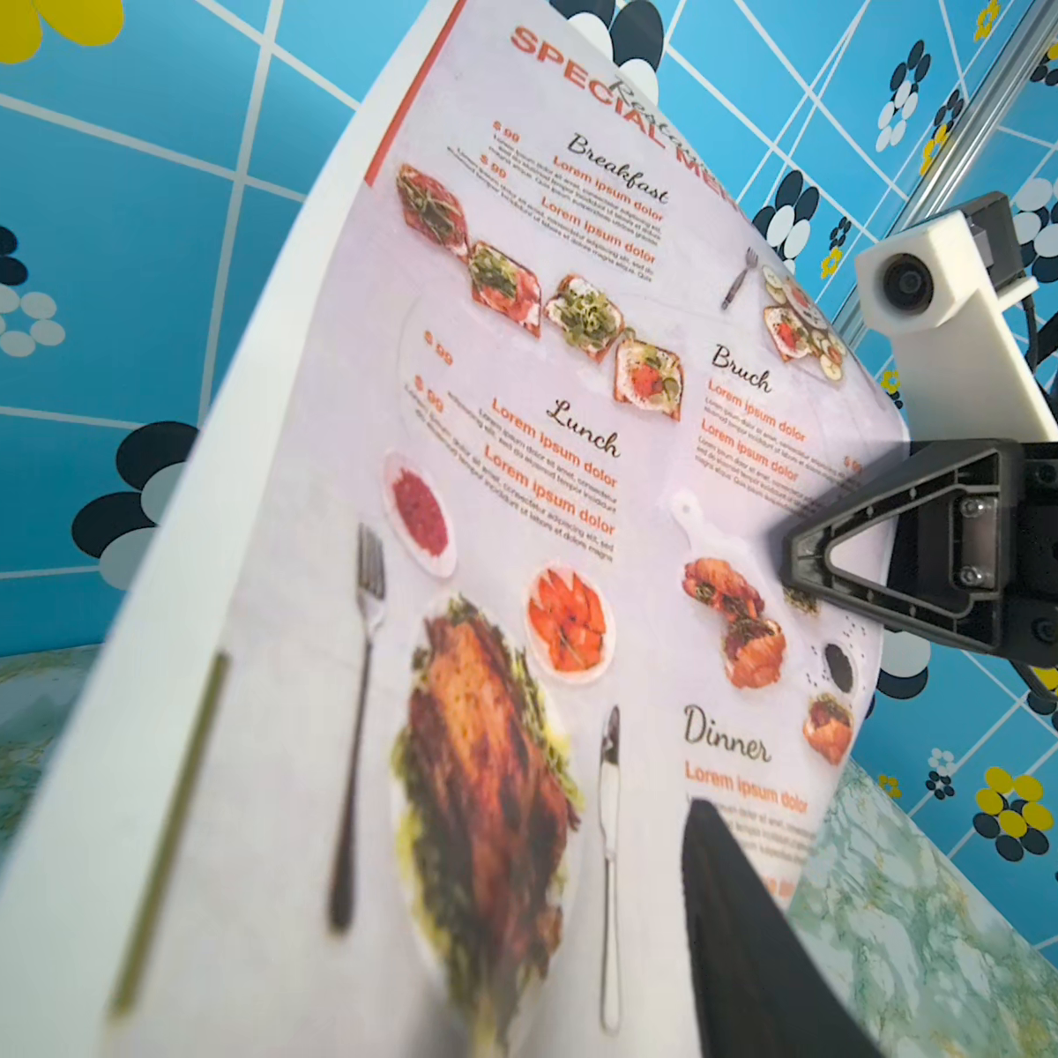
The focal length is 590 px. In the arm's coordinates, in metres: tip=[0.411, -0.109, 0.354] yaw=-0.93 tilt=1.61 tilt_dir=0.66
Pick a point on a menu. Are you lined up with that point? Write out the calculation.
Menu: pixel (520, 637)
Spot straight below the gripper: (524, 894)
Offset right in the picture ~ -0.012 m
Offset up in the picture ~ 0.041 m
Picture right, in the arm's axes = (cos(yaw), sin(yaw)) = (cos(-0.93), sin(-0.93)) = (0.598, -0.802)
Picture up, in the arm's axes = (-sin(yaw), cos(yaw)) = (0.802, 0.598)
Move = offset right * picture right + offset up * picture up = -0.012 * (0.598, -0.802) + 0.041 * (0.802, 0.598) = (0.026, 0.034) m
New position = tip + move = (0.411, -0.109) + (0.026, 0.034) = (0.437, -0.075) m
Length of the move = sqrt(0.026**2 + 0.034**2) = 0.043 m
Lined up (within 0.02 m)? 0.043 >= 0.02, so no
